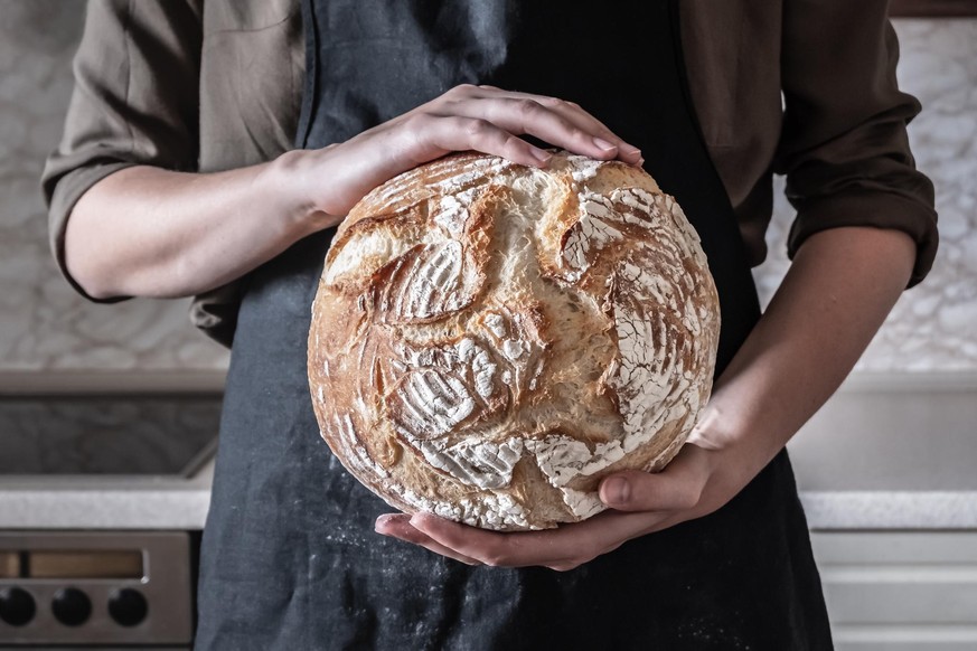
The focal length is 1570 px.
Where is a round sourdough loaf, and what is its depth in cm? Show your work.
Position in the image: (510, 337)
Endpoints: (312, 397), (708, 276)
Apparent size = √((708 - 312)² + (397 - 276)²) = 414 px
Actual size ≈ 22.5 cm
Depth = focal length · actual size / apparent size = 1570 · 22.5 / 414 = 85.3 cm
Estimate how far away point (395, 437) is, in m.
0.861
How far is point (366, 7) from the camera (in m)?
1.004
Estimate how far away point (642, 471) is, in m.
0.878
